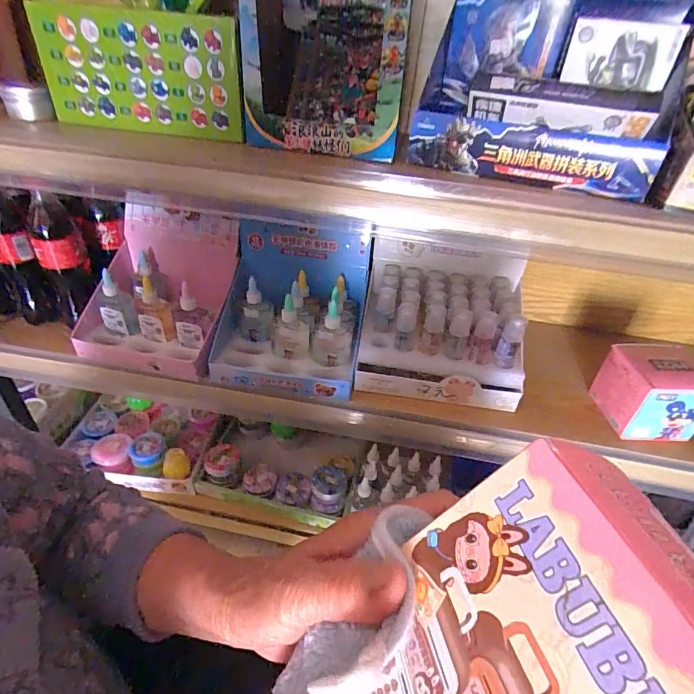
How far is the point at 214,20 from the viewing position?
1.430 ft

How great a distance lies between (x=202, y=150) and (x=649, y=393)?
600 mm

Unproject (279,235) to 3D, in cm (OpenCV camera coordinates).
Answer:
(-9.5, -15.7, 58.6)

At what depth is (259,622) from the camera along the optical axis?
0.19 metres

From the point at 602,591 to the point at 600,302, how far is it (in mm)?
713

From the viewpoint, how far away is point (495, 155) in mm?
436

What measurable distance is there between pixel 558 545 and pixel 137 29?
593 mm

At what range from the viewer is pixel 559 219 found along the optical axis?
0.39 m

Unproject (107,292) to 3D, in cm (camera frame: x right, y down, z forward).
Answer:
(-33.7, -7.7, 59.0)

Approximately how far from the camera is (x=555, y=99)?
0.39 m

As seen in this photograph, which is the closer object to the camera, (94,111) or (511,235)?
(511,235)

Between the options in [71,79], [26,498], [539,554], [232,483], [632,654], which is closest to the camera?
[632,654]

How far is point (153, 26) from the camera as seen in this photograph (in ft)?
1.46

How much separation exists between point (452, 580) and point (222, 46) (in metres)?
0.52

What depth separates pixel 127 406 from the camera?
2.924 feet

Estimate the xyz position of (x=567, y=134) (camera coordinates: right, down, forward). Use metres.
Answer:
(0.214, -0.206, 0.406)

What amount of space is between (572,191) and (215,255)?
1.532ft

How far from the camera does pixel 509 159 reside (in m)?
0.43

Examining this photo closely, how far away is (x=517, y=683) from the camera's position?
0.13 metres

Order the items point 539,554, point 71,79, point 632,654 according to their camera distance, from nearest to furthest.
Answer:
1. point 632,654
2. point 539,554
3. point 71,79

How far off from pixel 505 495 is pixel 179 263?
0.61 metres

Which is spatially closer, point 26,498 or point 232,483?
point 26,498

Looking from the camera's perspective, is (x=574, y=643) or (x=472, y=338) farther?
(x=472, y=338)
